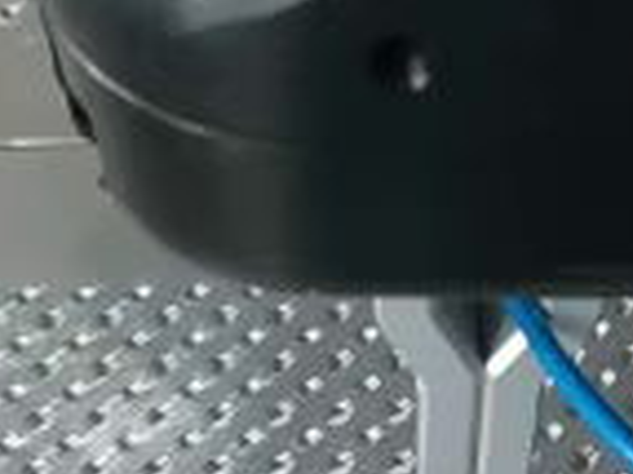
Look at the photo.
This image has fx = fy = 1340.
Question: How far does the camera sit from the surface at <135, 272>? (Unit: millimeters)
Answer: 485mm or so.

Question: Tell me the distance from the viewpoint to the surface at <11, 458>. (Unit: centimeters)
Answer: 44.2cm.

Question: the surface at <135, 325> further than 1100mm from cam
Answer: no

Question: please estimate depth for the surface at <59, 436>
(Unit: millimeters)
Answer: Depth: 446mm.

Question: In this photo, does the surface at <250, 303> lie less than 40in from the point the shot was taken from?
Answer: yes

